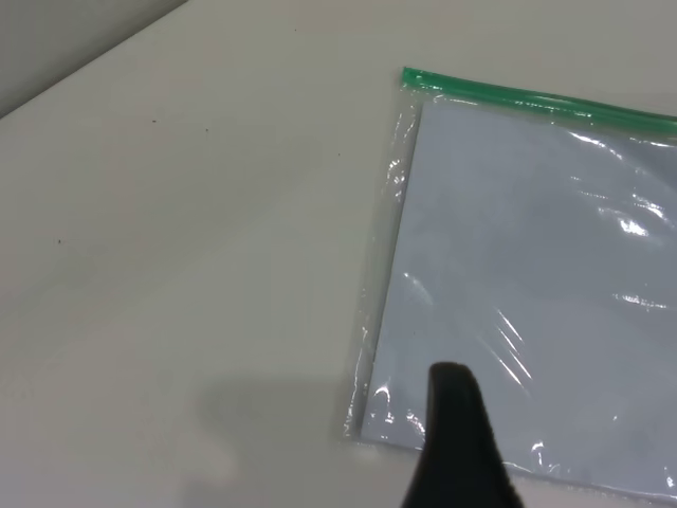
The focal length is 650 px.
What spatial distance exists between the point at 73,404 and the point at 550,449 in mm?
276

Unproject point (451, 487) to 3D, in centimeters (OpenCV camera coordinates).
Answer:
(1.4, 2.9, 8.5)

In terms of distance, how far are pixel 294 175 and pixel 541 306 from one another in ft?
0.571

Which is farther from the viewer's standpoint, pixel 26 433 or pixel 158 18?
pixel 158 18

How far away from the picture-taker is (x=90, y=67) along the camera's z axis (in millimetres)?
428

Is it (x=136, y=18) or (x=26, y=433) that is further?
(x=136, y=18)

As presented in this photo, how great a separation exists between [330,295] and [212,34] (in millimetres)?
196

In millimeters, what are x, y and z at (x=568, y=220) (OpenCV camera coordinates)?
(140, -26, 411)

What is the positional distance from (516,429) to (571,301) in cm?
8.5

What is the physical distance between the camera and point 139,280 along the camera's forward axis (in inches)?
15.53

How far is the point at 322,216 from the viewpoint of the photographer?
1.341 feet

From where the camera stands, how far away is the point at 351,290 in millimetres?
398

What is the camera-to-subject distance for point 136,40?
434mm

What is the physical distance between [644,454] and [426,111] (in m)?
0.248

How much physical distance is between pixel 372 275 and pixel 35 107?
241 mm

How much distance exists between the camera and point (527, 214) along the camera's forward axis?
1.348 ft

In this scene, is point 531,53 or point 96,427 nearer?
point 96,427

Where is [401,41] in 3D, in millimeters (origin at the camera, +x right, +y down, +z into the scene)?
(38, -149, 440)

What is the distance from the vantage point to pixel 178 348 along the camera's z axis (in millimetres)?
386

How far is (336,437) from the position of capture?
0.377 metres

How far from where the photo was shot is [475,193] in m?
0.414
